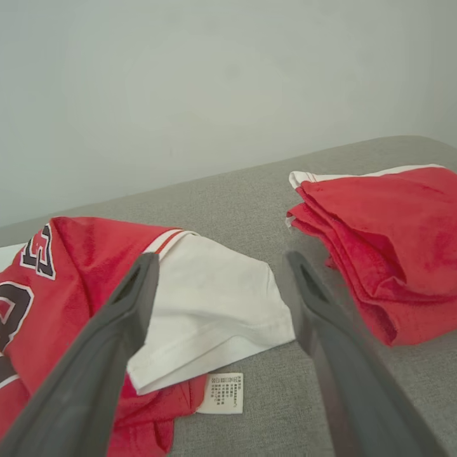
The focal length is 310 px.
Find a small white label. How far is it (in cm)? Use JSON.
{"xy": [223, 383], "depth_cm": 20.2}
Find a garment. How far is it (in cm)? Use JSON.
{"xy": [443, 270], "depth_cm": 18.6}
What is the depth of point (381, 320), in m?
0.182
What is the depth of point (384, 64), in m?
0.535
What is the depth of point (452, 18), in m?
0.502
